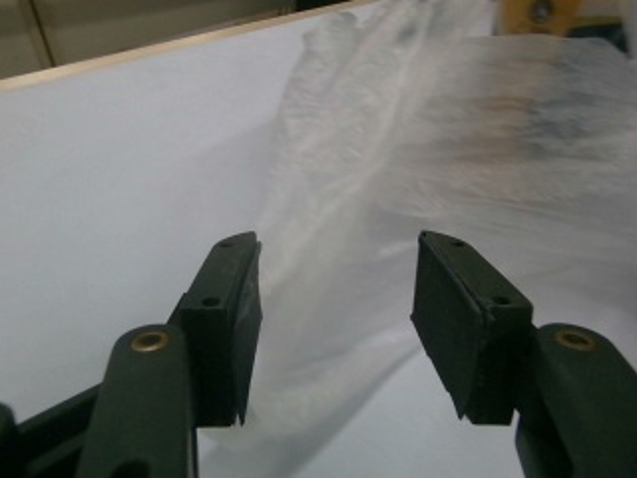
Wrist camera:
Say whether pixel [261, 136] is located less than 0.51 m from the camera that shot this. -> yes
Say whether pixel [353, 443] is located less than 0.4 m from the camera that shot this. -> yes
Say whether pixel [616, 361] is located less than 0.033 m from the camera that shot this. -> no
Say whether pixel [221, 397] is located less than 0.05 m from the camera that shot this. -> no
Say whether pixel [586, 449] is located less than 0.079 m from the camera that shot this. -> yes
Say whether pixel [24, 166] is located less than 0.17 m from the camera that shot this. -> no
what is distance between pixel [24, 166] and pixel [353, 443] -> approximately 0.26 m
